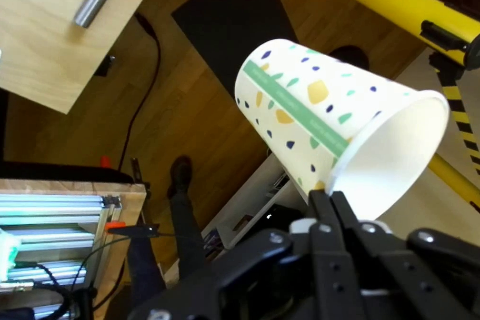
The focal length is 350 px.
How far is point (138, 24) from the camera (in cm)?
126.1
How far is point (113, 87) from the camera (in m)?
1.358
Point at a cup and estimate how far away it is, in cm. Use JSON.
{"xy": [350, 128], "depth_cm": 15.1}
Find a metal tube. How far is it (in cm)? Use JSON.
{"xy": [85, 17], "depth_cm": 50.4}
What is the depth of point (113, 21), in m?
0.541
